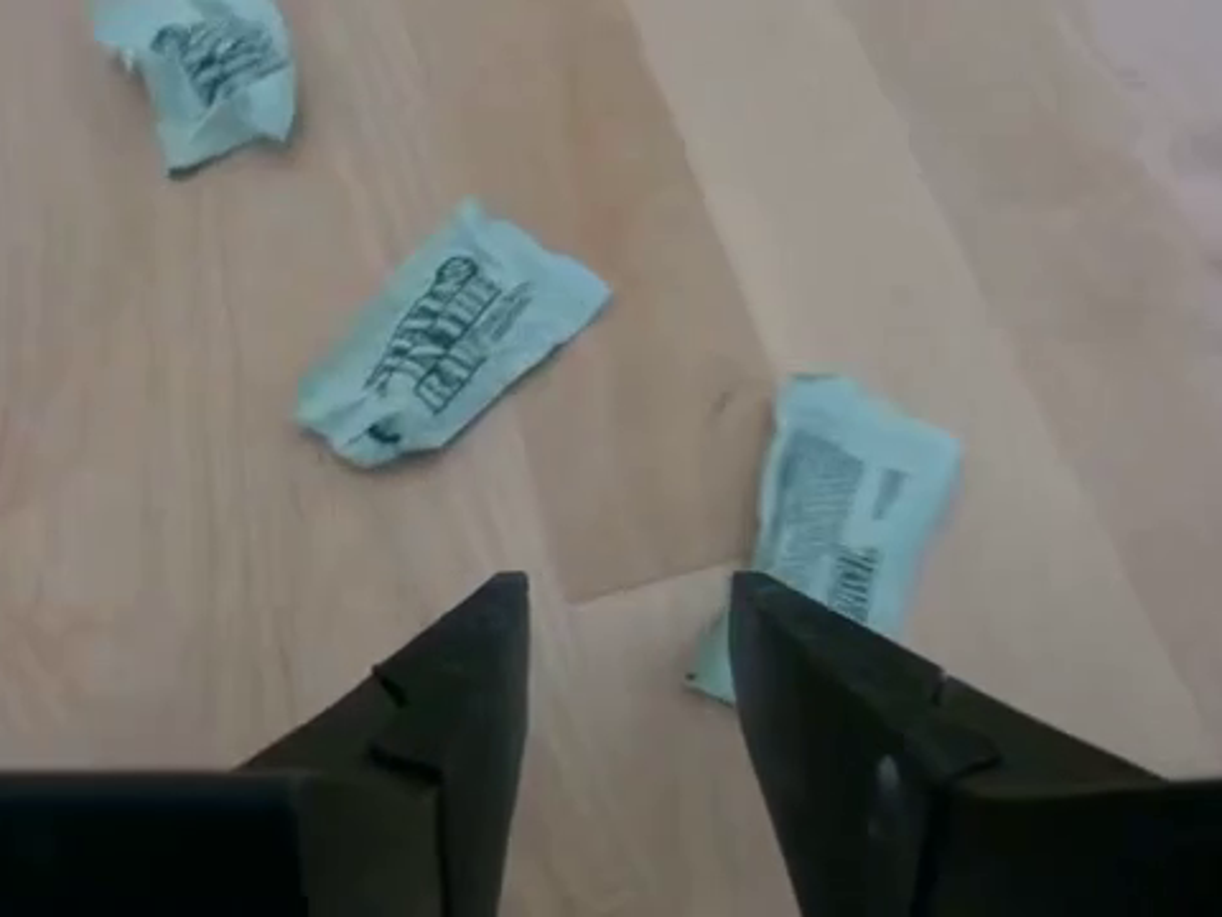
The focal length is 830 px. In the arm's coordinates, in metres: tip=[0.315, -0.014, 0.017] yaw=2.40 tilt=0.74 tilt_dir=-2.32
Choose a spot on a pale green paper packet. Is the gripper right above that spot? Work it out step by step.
Pale green paper packet: pixel (487, 301)
Going straight down, the gripper lands at: (607, 658)
Offset right in the picture ~ -0.022 m
Offset up in the picture ~ 0.064 m
Picture right, in the arm's axes = (cos(yaw), sin(yaw)) = (cos(2.40), sin(2.40)) = (-0.737, 0.675)
Picture up, in the arm's axes = (-sin(yaw), cos(yaw)) = (-0.675, -0.737)
Move = offset right * picture right + offset up * picture up = -0.022 * (-0.737, 0.675) + 0.064 * (-0.675, -0.737) = (-0.027, -0.062) m
Goal = tip + move = (0.315, -0.014) + (-0.027, -0.062) = (0.288, -0.076) m
Distance to move = sqrt((-0.027)**2 + (-0.062)**2) = 0.068 m
Lined up (within 0.02 m)? 0.068 >= 0.02, so no
